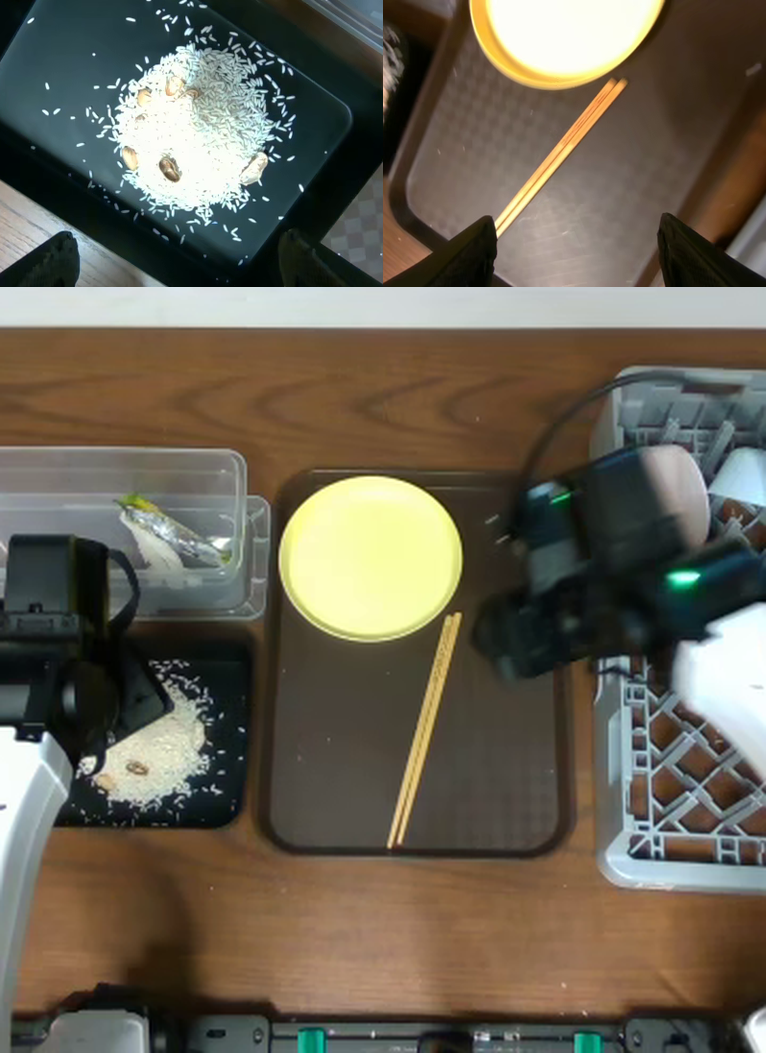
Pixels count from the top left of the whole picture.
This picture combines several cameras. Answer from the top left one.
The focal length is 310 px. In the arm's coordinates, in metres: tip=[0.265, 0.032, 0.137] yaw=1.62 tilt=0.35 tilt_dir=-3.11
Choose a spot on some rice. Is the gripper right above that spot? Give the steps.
Rice: at (193, 127)
Where the gripper would land: (174, 163)
Offset right in the picture ≈ 0.014 m
Offset up in the picture ≈ 0.026 m
Picture right, in the arm's axes = (cos(yaw), sin(yaw)) = (cos(1.62), sin(1.62)) = (-0.049, 0.999)
Picture up, in the arm's axes = (-sin(yaw), cos(yaw)) = (-0.999, -0.049)
Move = offset right × picture right + offset up × picture up = 0.014 × (-0.049, 0.999) + 0.026 × (-0.999, -0.049) = (-0.027, 0.013) m
Goal = tip + move = (0.265, 0.032) + (-0.027, 0.013) = (0.238, 0.045) m
Distance to move = √((-0.027)² + 0.013²) = 0.030 m
Lined up (within 0.02 m)? 0.030 ≥ 0.02, so no
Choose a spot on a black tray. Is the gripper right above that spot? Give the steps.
Black tray: at (11, 69)
Where the gripper would land: (174, 163)
Offset right in the picture ≈ -0.123 m
Offset up in the picture ≈ 0.069 m
Picture right, in the arm's axes = (cos(yaw), sin(yaw)) = (cos(1.62), sin(1.62)) = (-0.049, 0.999)
Picture up, in the arm's axes = (-sin(yaw), cos(yaw)) = (-0.999, -0.049)
Move = offset right × picture right + offset up × picture up = -0.123 × (-0.049, 0.999) + 0.069 × (-0.999, -0.049) = (-0.063, -0.126) m
Goal = tip + move = (0.265, 0.032) + (-0.063, -0.126) = (0.202, -0.094) m
Distance to move = √((-0.063)² + (-0.126)²) = 0.141 m
Lined up (within 0.02 m)? 0.141 ≥ 0.02, so no
